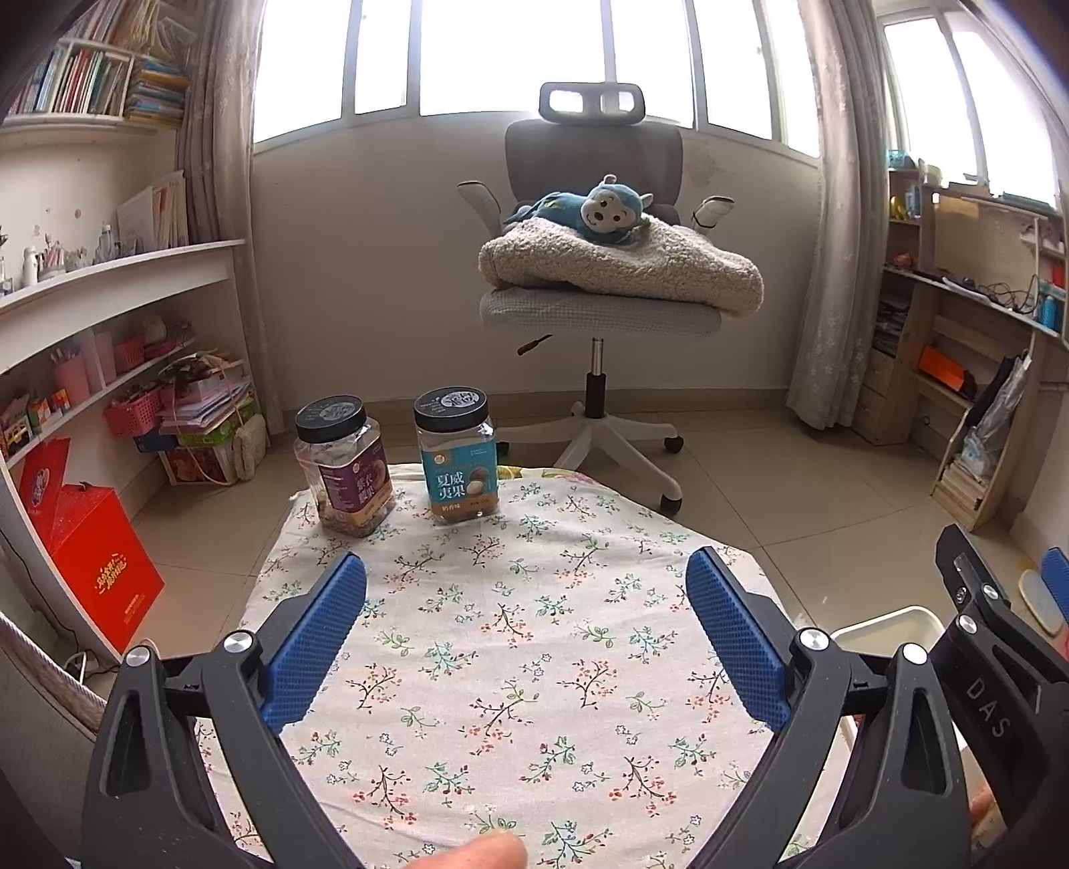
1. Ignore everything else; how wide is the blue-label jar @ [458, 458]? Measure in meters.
0.094 m
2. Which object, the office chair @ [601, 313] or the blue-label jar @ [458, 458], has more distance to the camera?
the office chair
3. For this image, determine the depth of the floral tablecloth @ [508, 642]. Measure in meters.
0.373 m
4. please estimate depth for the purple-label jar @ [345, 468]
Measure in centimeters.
46.0 cm
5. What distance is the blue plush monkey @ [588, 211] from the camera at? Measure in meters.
0.694 m
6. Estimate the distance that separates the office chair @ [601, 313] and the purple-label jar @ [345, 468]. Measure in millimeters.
501 mm
